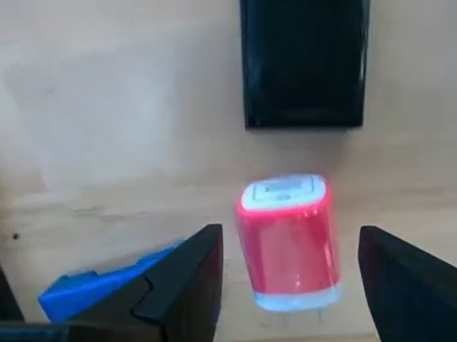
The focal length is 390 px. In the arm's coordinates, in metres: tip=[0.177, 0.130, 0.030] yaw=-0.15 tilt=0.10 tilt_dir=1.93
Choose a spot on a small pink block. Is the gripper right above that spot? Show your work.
Small pink block: at (287, 244)
Where the gripper would land: (288, 244)
Offset right in the picture ≈ 0.000 m
Offset up in the picture ≈ 0.000 m
Picture right, in the arm's axes = (cos(yaw), sin(yaw)) = (cos(-0.15), sin(-0.15)) = (0.989, -0.149)
Picture up, in the arm's axes = (-sin(yaw), cos(yaw)) = (0.149, 0.989)
Move = offset right × picture right + offset up × picture up = 0.000 × (0.989, -0.149) + 0.000 × (0.149, 0.989) = (0.000, 0.000) m
New position = tip + move = (0.177, 0.130) + (0.000, 0.000) = (0.177, 0.130) m
Length of the move = √(0.000² + 0.000²) = 0.000 m
Lined up (within 0.02 m)? 0.000 < 0.02, so yes
